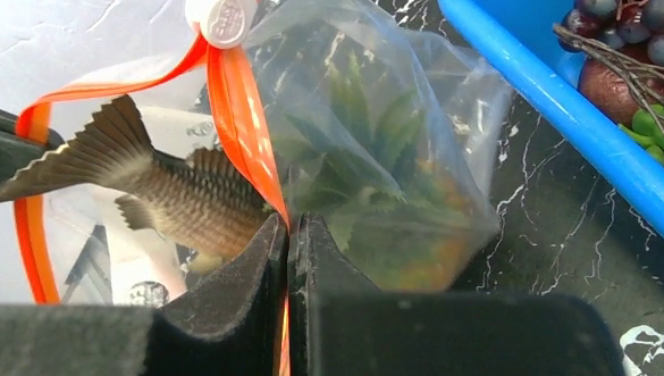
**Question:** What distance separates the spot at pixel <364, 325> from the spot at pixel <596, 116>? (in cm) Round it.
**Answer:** Roughly 22 cm in a straight line.

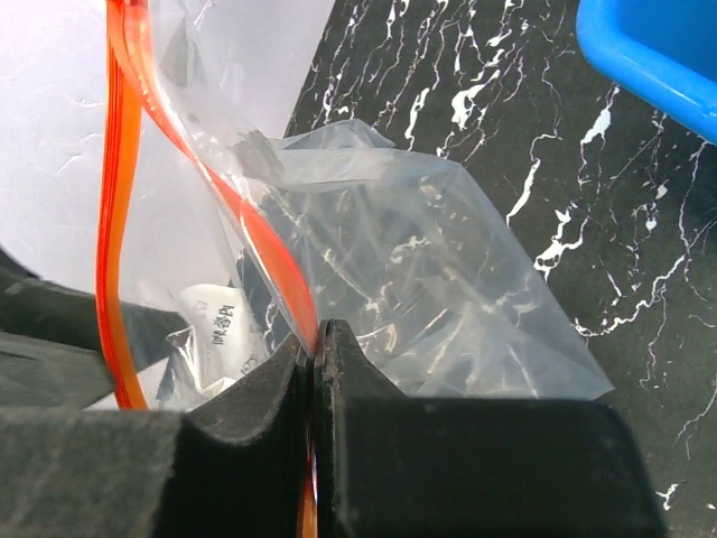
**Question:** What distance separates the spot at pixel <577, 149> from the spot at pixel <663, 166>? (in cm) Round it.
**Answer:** Roughly 6 cm in a straight line.

